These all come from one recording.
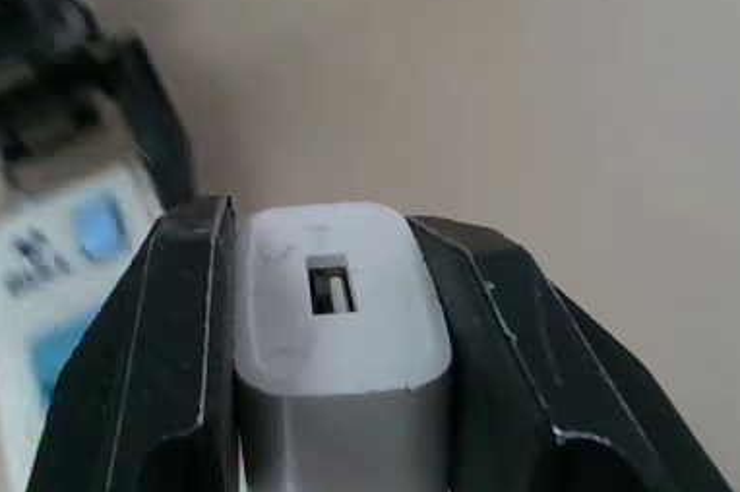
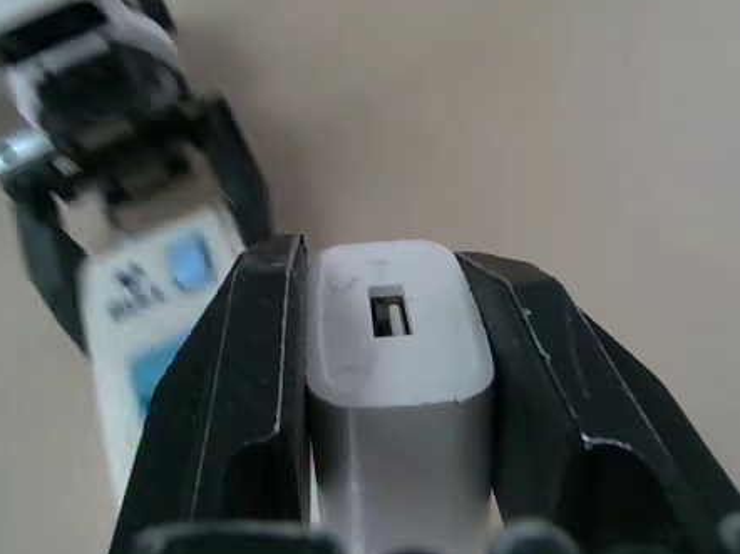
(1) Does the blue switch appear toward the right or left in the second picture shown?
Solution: left
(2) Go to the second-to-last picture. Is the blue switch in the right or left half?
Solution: left
